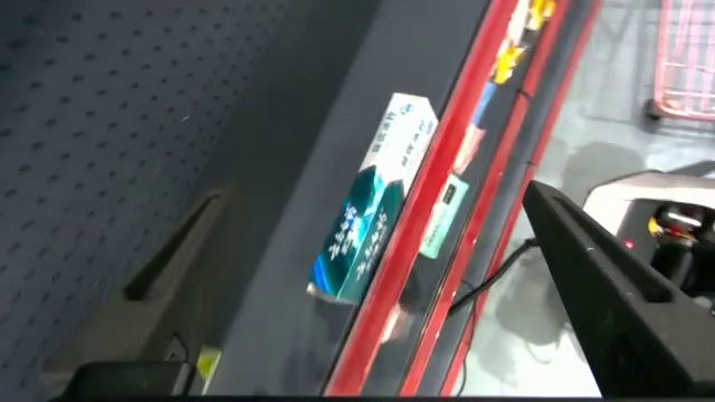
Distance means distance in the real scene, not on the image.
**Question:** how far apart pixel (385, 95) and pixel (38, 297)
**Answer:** Approx. 436 millimeters

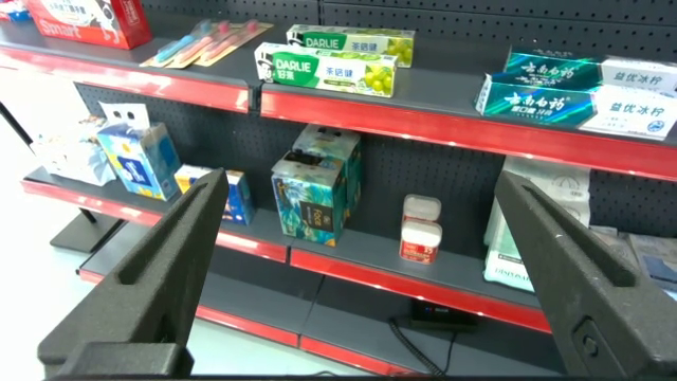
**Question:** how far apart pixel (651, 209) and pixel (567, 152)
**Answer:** Approx. 511 millimeters

